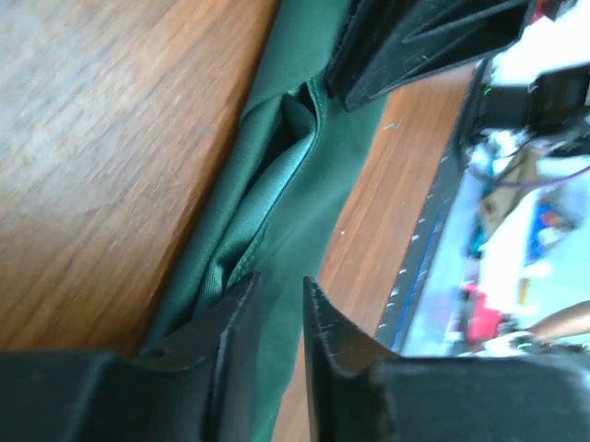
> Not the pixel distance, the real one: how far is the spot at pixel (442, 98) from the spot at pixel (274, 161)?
approx. 312 millimetres
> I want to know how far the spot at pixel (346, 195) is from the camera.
approx. 192 millimetres
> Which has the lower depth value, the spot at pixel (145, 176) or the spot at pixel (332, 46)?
the spot at pixel (145, 176)
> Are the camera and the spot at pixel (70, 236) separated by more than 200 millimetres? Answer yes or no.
no
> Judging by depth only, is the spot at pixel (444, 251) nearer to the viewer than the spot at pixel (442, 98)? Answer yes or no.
no
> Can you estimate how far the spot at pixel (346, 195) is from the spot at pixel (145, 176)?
approx. 112 millimetres
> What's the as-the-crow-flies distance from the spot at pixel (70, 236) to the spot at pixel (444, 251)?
approx. 537 millimetres
